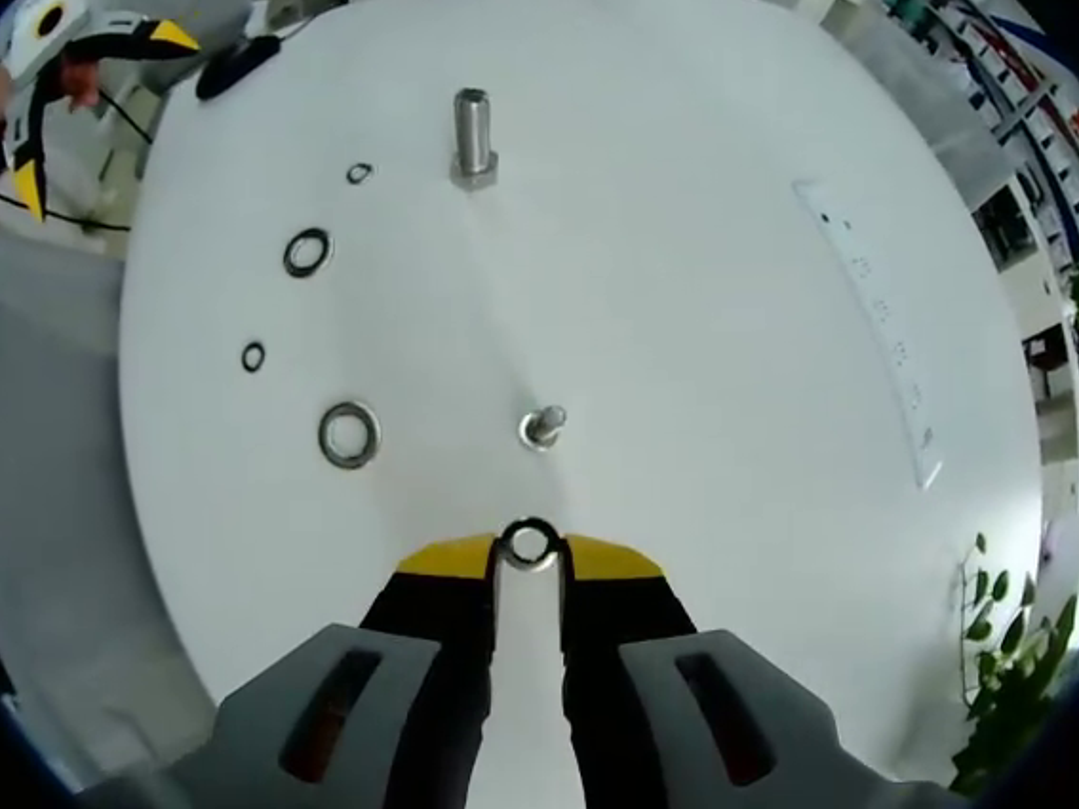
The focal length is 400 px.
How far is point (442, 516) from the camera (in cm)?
18.8
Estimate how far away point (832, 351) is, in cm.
22.4
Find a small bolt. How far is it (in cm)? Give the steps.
Location: (547, 425)
Opposite edges: (524, 444), (561, 408)
Span in pixels = √((561 - 524)² + (444 - 408)²) = 52 px
Physical span ≈ 2.7 cm
Depth = focal length × physical span / span in pixels = 400 × 2.7 / 52 = 20.8 cm
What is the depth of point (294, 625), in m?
0.17
